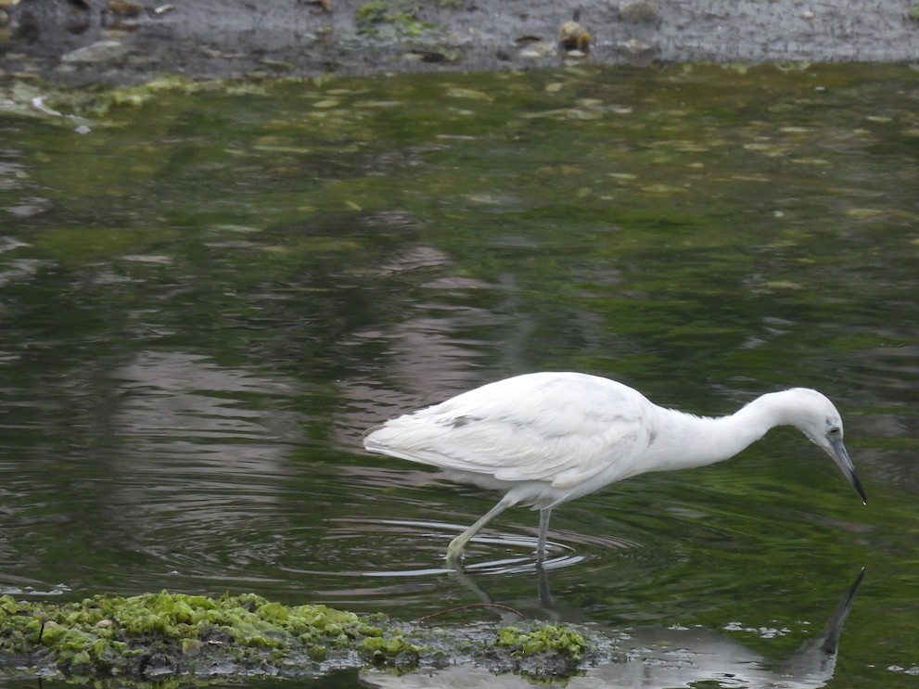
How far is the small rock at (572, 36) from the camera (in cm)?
2906.2
